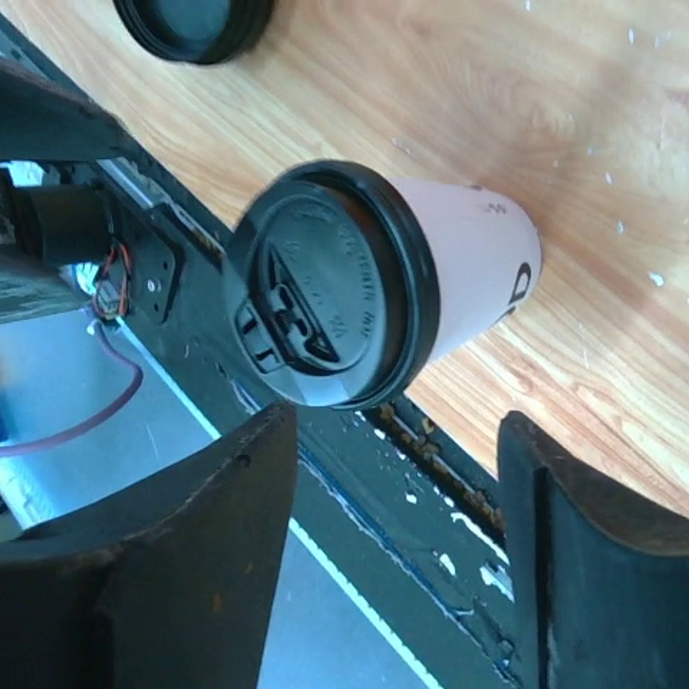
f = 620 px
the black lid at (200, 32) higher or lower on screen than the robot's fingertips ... higher
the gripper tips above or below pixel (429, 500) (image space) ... above
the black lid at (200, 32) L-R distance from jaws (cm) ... left by 11.9
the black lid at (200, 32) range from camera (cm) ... 34.5
